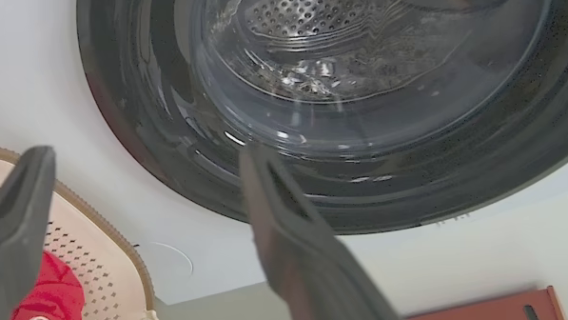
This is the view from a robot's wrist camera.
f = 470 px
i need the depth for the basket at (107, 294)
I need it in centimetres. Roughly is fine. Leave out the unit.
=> 58
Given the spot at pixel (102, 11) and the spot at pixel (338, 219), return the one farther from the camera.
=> spot at pixel (338, 219)
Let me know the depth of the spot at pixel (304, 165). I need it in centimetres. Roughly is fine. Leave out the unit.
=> 55
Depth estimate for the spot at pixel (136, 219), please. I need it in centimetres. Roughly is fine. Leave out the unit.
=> 62
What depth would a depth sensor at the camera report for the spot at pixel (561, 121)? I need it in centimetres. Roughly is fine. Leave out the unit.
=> 50
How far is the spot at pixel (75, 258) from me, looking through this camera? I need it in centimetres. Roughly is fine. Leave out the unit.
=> 56
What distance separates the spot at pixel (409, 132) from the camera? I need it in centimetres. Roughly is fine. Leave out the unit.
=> 55
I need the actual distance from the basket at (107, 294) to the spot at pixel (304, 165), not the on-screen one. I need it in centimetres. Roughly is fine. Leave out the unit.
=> 29
